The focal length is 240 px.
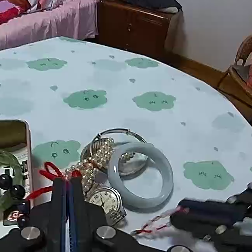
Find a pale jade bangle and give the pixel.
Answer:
[140,177]

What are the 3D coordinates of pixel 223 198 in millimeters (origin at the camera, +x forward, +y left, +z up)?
(253, -117, -81)

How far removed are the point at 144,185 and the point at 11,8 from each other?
117.3 centimetres

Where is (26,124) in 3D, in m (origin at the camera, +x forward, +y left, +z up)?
(0.223, 0.097, 0.001)

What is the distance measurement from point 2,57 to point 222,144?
15.83 inches

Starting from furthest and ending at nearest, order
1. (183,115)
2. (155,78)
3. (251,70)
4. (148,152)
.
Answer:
(251,70), (155,78), (183,115), (148,152)

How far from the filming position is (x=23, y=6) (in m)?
1.087

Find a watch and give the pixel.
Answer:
[106,200]

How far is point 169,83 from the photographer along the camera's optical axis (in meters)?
0.418

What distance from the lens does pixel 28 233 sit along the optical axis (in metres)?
0.072

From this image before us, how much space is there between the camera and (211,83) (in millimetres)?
1856

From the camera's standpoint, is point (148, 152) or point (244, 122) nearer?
point (148, 152)

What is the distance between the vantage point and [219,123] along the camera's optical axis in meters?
0.359

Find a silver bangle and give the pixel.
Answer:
(109, 134)

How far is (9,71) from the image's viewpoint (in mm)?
365

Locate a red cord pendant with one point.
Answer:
[41, 192]

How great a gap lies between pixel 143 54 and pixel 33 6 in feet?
2.655

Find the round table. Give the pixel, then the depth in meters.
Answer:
[100, 86], 0.378 meters

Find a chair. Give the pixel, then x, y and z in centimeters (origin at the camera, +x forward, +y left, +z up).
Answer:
(246,48), at (114.2, -67.8, 39.9)

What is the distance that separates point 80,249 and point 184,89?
0.375 meters

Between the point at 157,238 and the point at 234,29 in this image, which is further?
the point at 234,29

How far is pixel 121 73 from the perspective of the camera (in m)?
0.419

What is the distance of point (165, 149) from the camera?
303mm
